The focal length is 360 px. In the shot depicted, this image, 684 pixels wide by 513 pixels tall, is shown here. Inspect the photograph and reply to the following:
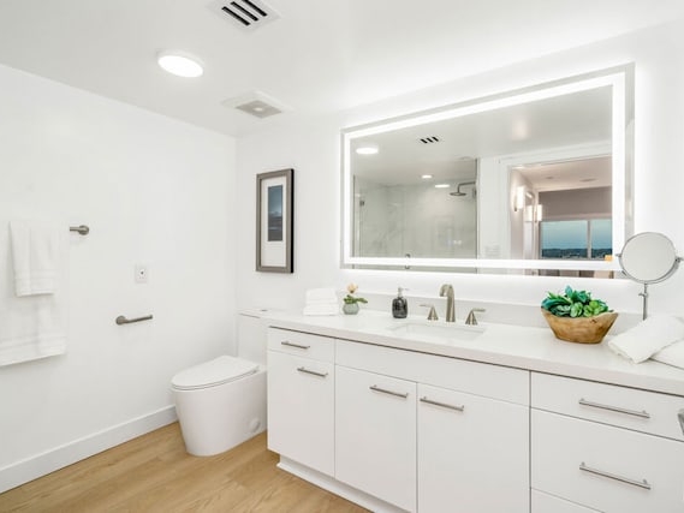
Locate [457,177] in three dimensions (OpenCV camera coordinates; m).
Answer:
(0.67, -0.46, 2.03)

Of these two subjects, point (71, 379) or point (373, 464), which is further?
point (71, 379)

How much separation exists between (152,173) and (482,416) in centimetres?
254

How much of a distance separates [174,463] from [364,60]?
99.0 inches

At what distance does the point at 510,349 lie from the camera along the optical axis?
137 centimetres

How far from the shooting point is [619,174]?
1.56 meters

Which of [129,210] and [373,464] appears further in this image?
[129,210]

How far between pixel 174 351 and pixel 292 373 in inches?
47.6

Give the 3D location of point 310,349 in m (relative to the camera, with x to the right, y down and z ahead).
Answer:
(-0.16, 0.49, 1.88)

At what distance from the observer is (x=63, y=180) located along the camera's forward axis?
7.05 ft

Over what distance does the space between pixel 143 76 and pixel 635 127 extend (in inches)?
98.4

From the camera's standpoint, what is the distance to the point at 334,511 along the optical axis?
1719 millimetres

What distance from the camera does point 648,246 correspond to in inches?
54.0

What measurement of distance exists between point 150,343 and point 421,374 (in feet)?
6.49

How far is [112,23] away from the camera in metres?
1.58

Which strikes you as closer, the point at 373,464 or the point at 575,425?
the point at 575,425

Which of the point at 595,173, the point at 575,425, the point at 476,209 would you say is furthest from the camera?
the point at 476,209

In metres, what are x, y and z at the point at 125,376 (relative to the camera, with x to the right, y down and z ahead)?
(-1.43, 0.80, 2.43)

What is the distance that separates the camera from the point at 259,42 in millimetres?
1690

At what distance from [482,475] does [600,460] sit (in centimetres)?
42

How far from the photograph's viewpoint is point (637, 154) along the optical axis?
4.98ft

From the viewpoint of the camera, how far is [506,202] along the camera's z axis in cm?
187

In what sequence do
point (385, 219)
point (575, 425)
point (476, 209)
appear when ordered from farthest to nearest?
1. point (385, 219)
2. point (476, 209)
3. point (575, 425)
